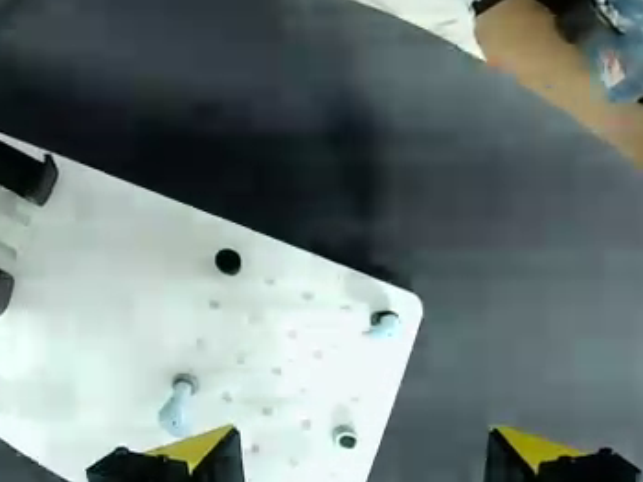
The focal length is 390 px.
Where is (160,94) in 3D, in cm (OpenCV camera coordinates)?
(-9.8, -8.9, 20.9)

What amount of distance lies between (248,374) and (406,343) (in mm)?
81

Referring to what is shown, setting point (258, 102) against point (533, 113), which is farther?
point (533, 113)

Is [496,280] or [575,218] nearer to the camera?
[496,280]

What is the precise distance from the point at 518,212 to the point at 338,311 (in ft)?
0.447

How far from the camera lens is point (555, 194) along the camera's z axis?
0.239m

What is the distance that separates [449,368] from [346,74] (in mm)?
187

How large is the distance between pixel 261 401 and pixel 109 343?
8.2 cm

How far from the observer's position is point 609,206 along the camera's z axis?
249 mm

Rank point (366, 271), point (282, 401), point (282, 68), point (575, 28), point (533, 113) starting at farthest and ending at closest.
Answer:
point (575, 28)
point (533, 113)
point (282, 68)
point (366, 271)
point (282, 401)

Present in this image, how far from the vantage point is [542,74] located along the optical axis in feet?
4.201

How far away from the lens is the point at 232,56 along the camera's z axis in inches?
8.74

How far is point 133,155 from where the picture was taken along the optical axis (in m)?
0.197

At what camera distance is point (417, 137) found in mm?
228

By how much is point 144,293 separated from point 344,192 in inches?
4.57

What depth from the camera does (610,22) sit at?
1.128m

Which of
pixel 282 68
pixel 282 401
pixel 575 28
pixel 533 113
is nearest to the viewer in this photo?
pixel 282 401

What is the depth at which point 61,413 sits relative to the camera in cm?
15.3

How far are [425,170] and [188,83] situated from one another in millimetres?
152

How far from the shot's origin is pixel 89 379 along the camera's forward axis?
160 mm

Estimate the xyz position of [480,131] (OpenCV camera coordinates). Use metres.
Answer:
(0.103, -0.076, 0.238)

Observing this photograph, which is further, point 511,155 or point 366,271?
point 511,155

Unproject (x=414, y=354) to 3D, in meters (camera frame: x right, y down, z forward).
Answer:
(0.049, 0.060, 0.195)
